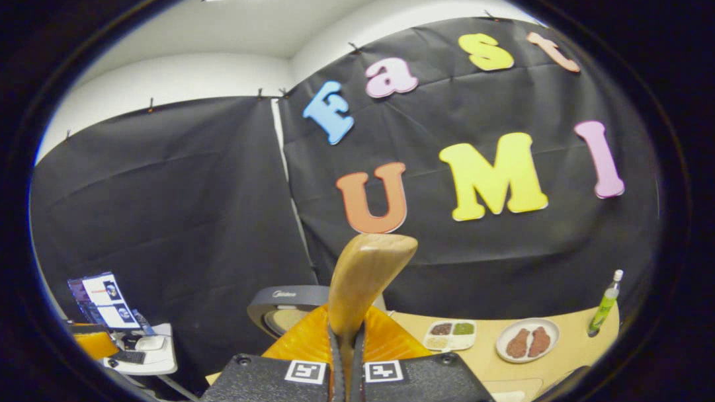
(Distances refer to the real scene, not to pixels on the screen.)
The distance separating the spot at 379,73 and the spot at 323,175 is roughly 625 mm.
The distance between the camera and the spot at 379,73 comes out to 807 mm.
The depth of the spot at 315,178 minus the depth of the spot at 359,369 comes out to 964 mm.
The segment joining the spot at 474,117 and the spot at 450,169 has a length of 246 mm.
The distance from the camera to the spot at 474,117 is 627 mm.
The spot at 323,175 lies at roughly 1002 mm from the camera.
